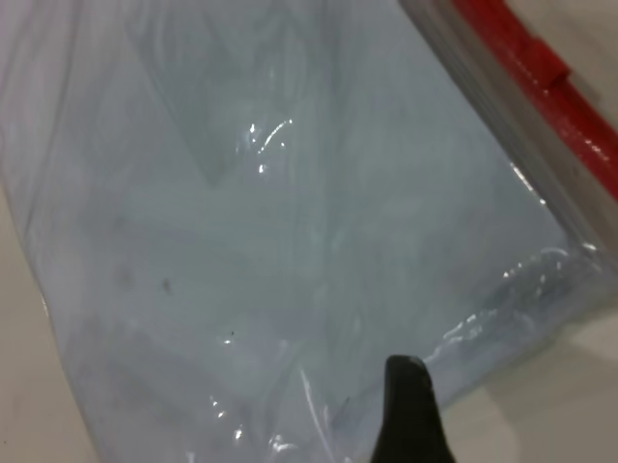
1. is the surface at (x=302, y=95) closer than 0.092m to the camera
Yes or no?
No.
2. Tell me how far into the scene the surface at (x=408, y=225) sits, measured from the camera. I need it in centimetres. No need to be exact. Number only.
18
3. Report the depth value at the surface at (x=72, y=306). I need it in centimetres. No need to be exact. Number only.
27
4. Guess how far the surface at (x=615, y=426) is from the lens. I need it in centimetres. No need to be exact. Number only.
15
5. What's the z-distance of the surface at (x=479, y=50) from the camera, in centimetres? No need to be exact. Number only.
17
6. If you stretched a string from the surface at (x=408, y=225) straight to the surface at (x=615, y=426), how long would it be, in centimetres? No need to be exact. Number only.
8
